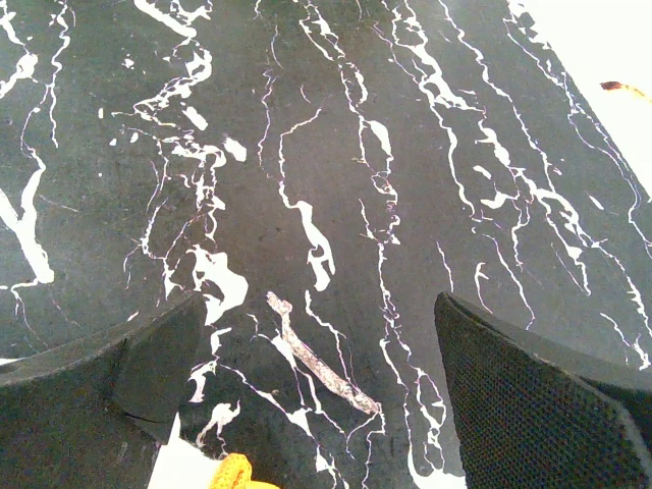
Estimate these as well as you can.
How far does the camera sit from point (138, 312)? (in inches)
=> 8
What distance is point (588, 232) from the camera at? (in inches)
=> 9
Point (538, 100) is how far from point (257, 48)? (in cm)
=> 19
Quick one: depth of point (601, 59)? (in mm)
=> 325
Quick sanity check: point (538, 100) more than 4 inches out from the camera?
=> yes
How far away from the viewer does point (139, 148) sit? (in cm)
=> 23
